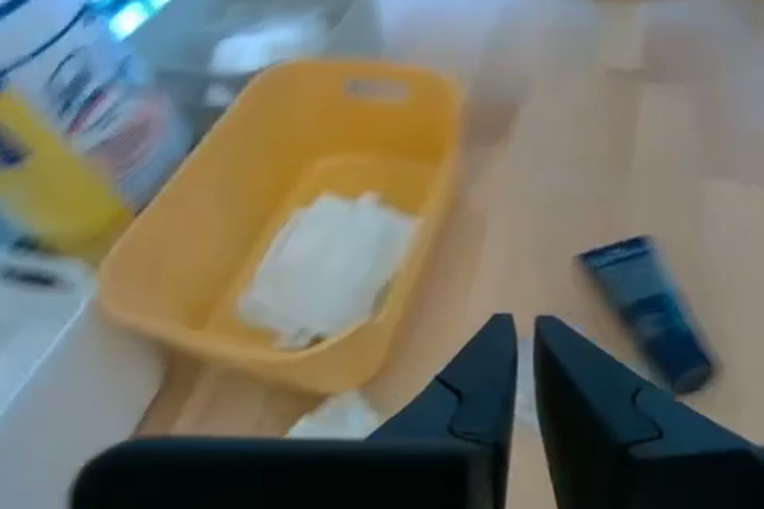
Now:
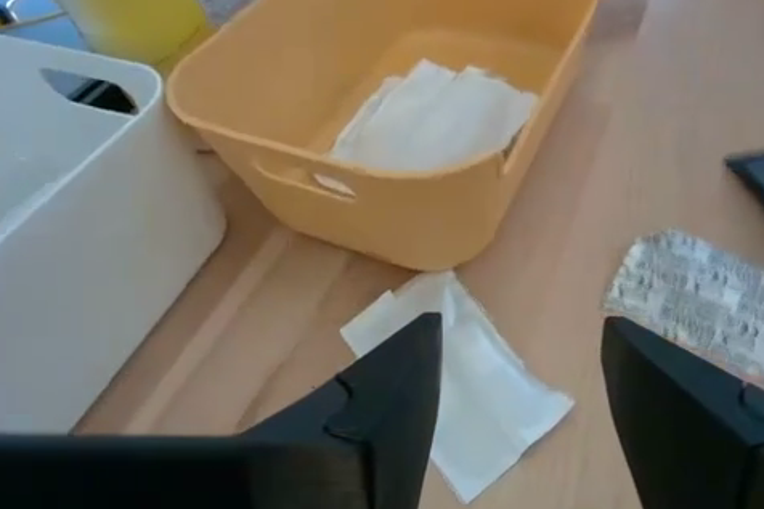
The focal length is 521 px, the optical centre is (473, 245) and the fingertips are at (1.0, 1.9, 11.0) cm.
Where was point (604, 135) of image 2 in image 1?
[481, 241]
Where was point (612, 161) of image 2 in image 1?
[488, 266]
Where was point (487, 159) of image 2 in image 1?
[358, 328]
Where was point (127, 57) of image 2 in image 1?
[60, 245]
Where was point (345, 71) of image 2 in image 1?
[256, 214]
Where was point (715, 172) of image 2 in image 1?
[569, 268]
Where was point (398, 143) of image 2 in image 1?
[305, 280]
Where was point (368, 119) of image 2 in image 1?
[280, 253]
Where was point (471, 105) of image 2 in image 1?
[362, 239]
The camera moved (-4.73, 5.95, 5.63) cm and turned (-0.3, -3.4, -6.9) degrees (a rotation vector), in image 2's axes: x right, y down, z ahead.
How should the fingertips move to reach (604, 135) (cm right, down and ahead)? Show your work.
In image 1: (481, 241)
Lens distortion: small
Corrected for the turn = (481, 241) rotated by (0.3, 3.4, 6.9) degrees = (513, 241)
Shift in y = 241 - 135 = 106 px
Pixels from centre = 241 - 245 = -4 px
Depth = (focal length * move down - pixels from centre * move ahead) / shift = (521 * 5.95 - (-4) * 5.63) / 106 = (3099.95 - (-22.52)) / 106 = 3122.47 / 106 = 29.5 cm
Right of the camera = (x - centre x) * depth / focal length = (604 - 473) * 29.5 / 521 = 7.4 cm
Down from the camera = (y - centre y) * depth / focal length = (135 - 245) * 29.5 / 521 = -6.2 cm
From the fingertips = (right, down, depth) - fingertips = (7.4, -6.2, 29.5) - (1.0, 1.9, 11.0) = (6.4, -8.1, 18.5) cm
Would the fingertips close on that exact spot? no
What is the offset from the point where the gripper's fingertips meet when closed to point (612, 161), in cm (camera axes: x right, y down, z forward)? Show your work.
In image 1: (488, 266)
Lens distortion: small
Corrected for the turn = (488, 266) rotated by (0.3, 3.4, 6.9) degrees = (516, 267)
Shift in y = 267 - 161 = 106 px
Pixels from centre = 267 - 245 = 22 px
Depth = (focal length * move down - pixels from centre * move ahead) / shift = (521 * 5.95 - 22 * 5.63) / 106 = (3099.95 - 123.86) / 106 = 2976.09 / 106 = 28.1 cm
Right of the camera = (x - centre x) * depth / focal length = (612 - 473) * 28.1 / 521 = 7.5 cm
Down from the camera = (y - centre y) * depth / focal length = (161 - 245) * 28.1 / 521 = -4.5 cm
From the fingertips = (right, down, depth) - fingertips = (7.5, -4.5, 28.1) - (1.0, 1.9, 11.0) = (6.5, -6.4, 17.1) cm
Would the fingertips close on that exact spot? no
